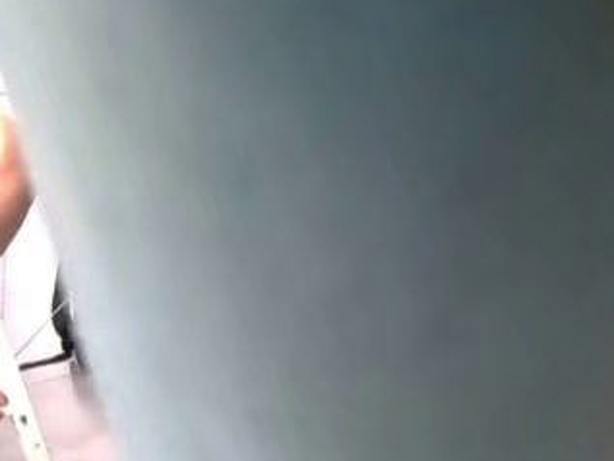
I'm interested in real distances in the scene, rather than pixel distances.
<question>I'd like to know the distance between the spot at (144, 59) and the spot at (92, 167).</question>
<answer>1.0 cm</answer>
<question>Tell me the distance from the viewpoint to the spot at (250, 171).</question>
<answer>5.2 cm</answer>
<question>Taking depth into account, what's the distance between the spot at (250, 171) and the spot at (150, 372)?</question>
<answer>2.0 cm</answer>
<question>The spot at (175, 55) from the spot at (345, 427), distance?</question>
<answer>2.8 cm</answer>
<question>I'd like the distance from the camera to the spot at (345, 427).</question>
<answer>5.4 cm</answer>
